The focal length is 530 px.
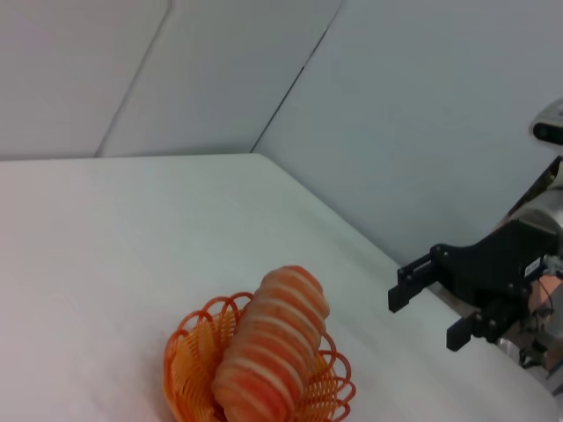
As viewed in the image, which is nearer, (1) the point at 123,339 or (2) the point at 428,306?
(1) the point at 123,339

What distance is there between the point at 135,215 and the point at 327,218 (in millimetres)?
382

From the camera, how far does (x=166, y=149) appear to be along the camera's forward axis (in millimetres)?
697

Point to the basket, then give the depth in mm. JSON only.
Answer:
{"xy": [189, 364], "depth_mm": 371}

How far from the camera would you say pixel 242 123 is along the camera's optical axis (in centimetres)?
82.4

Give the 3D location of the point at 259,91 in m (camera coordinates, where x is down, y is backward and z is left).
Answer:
(-0.182, -0.801, 0.023)

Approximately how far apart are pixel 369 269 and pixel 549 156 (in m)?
0.290

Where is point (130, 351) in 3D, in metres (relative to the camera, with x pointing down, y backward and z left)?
(0.098, -0.381, 0.102)

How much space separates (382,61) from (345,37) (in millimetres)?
70

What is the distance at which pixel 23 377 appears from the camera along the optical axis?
31.7 cm

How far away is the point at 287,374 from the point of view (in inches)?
14.35

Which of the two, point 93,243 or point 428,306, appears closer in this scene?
point 93,243

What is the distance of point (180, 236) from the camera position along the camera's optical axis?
1.799 ft

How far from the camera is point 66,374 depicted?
1.099 ft

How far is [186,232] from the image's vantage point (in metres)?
0.561

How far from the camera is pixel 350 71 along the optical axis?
841 mm

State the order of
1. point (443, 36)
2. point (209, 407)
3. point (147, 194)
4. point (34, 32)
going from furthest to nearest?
point (443, 36) → point (147, 194) → point (34, 32) → point (209, 407)

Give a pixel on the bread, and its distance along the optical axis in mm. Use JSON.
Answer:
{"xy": [268, 352], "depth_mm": 367}

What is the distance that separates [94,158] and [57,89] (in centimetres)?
10.8
